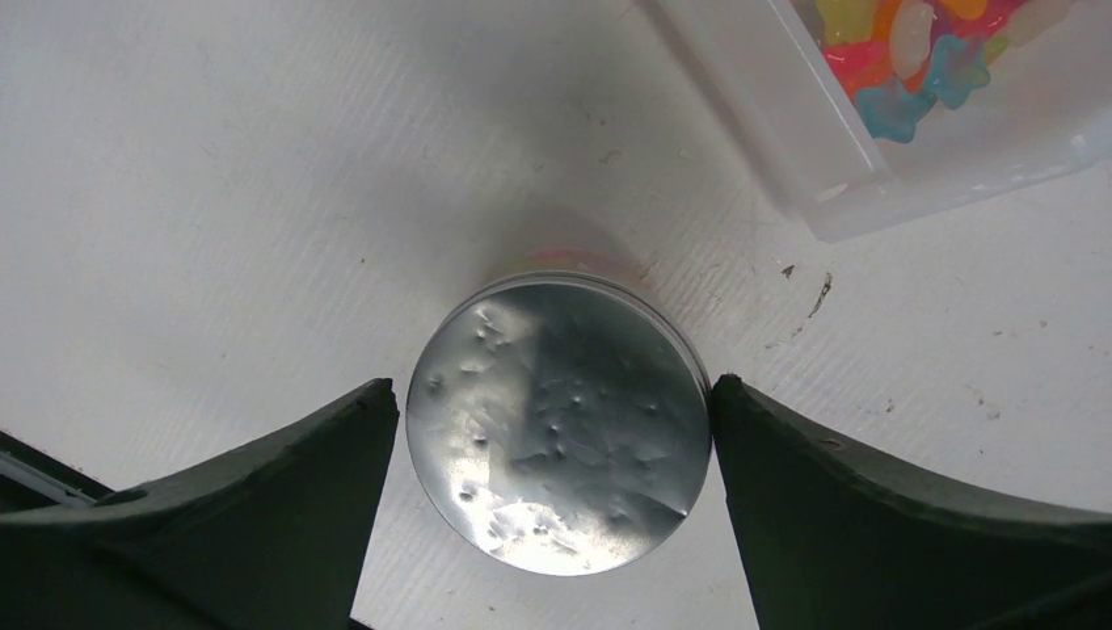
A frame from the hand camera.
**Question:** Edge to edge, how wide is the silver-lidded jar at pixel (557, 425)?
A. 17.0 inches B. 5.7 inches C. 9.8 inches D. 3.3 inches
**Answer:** D

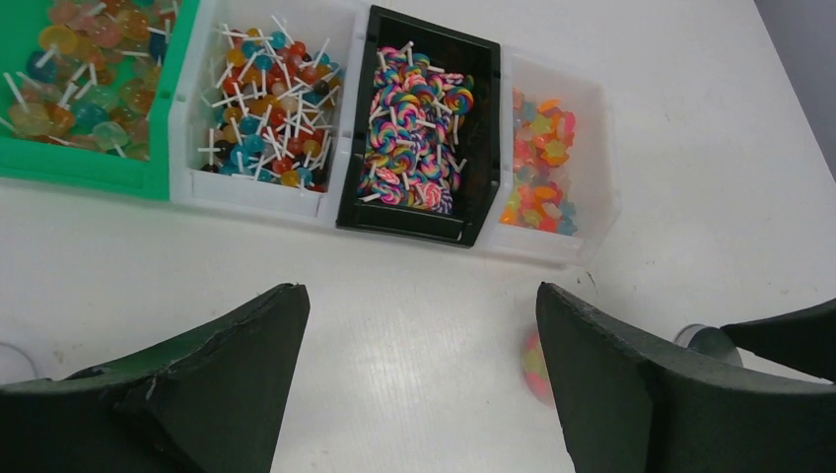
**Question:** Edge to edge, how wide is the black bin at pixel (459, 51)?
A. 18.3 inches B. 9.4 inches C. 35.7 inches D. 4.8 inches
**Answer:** D

